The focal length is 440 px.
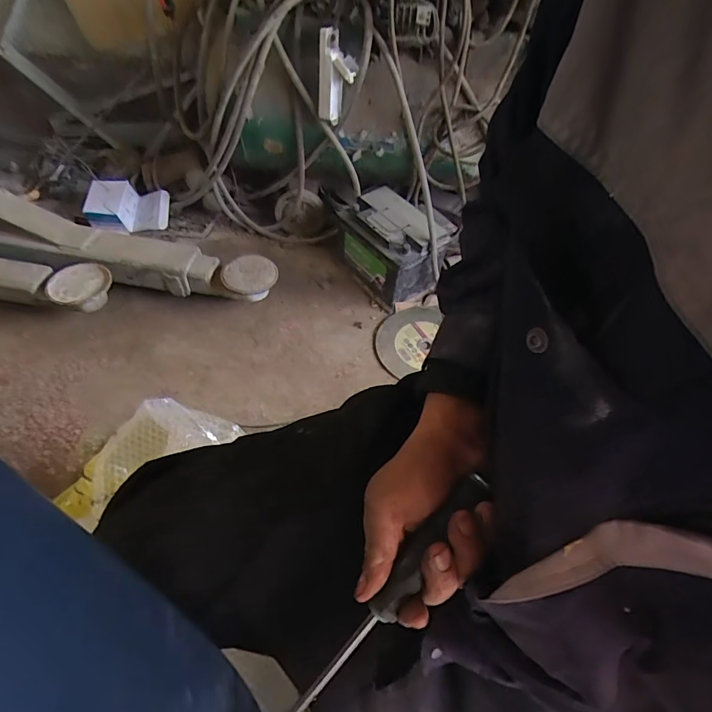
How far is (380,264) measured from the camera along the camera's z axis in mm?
1004

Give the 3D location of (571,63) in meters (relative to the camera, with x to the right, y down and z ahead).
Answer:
(0.092, -0.125, 0.188)

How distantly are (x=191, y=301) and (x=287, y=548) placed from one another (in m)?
0.814

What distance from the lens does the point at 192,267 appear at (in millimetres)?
1022

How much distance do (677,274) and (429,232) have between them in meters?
0.882

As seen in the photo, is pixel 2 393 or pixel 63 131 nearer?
pixel 2 393

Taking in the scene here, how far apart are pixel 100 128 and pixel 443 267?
3.935ft

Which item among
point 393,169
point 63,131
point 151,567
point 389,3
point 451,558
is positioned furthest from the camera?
point 63,131

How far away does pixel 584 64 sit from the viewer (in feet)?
0.603

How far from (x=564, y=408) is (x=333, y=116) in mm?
943

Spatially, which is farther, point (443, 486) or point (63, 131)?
point (63, 131)

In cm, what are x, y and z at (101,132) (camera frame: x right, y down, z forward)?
(-83.2, -73.0, 143.7)

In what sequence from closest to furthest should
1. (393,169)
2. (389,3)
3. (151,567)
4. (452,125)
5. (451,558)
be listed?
(451,558)
(151,567)
(389,3)
(452,125)
(393,169)

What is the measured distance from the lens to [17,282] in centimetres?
96.5

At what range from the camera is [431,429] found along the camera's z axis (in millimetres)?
337

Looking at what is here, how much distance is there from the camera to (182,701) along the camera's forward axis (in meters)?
0.243

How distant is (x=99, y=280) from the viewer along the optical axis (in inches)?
38.59

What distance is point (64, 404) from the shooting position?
90.9cm

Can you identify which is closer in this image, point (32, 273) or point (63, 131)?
point (32, 273)

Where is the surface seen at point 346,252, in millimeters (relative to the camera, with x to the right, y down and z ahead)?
(-24, -266, 1129)

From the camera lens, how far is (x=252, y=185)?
1.259 m

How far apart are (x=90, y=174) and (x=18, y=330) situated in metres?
0.645

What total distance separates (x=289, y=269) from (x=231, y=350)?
262 mm
